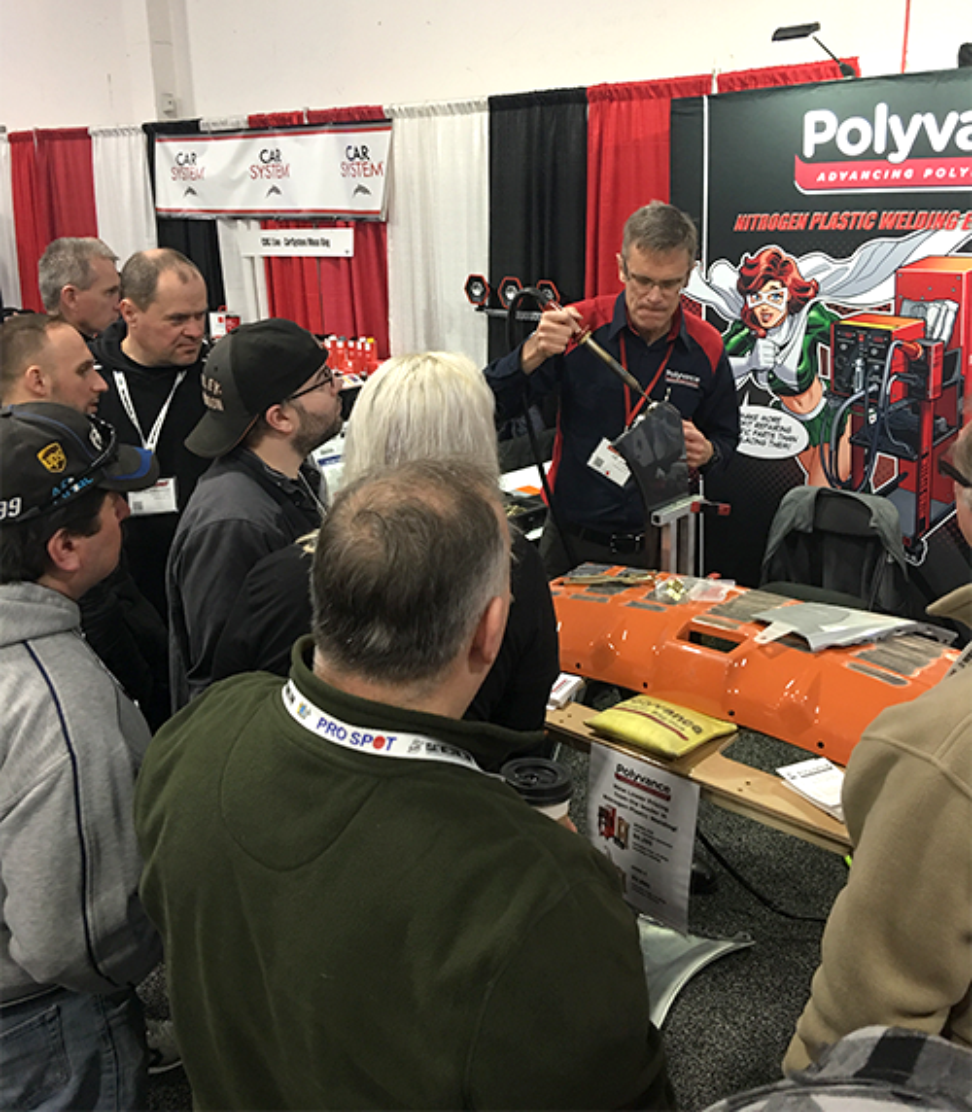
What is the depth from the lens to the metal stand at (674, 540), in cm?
250.2
